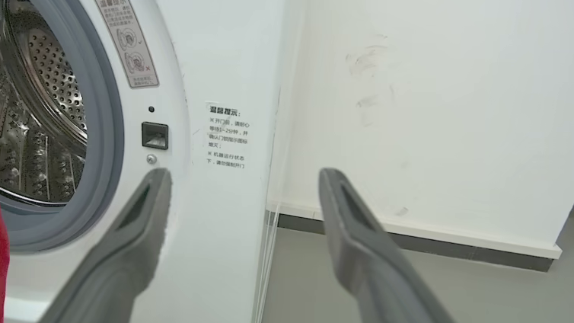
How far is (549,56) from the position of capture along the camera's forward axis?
80.4cm

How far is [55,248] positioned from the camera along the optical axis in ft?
1.217

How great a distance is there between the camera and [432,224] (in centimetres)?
97.5

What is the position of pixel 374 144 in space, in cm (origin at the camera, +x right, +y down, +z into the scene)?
(20.2, -4.1, 91.1)

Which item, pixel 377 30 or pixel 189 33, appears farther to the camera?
pixel 377 30

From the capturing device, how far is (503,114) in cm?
85.6

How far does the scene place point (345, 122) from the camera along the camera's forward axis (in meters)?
0.897

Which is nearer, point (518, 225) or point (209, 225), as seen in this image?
point (209, 225)

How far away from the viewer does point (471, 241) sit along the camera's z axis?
97.2 centimetres

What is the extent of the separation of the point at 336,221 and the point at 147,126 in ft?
0.799

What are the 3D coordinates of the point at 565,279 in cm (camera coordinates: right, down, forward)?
(67.9, 28.9, 98.8)

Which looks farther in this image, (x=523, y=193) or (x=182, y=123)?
(x=523, y=193)

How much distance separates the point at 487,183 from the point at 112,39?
2.916 ft

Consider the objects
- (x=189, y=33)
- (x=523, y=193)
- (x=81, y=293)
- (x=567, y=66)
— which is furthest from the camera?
(x=523, y=193)

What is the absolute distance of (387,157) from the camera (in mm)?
920

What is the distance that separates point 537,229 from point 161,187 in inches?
42.17

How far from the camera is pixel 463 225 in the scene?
0.967 meters

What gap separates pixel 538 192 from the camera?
918mm

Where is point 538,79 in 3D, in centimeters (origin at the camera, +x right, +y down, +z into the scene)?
(51.3, -16.9, 82.3)

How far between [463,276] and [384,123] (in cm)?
41.8

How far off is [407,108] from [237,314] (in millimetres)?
660

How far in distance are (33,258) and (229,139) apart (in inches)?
11.24

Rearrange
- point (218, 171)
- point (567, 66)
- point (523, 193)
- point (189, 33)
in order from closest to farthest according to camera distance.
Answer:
point (189, 33), point (218, 171), point (567, 66), point (523, 193)
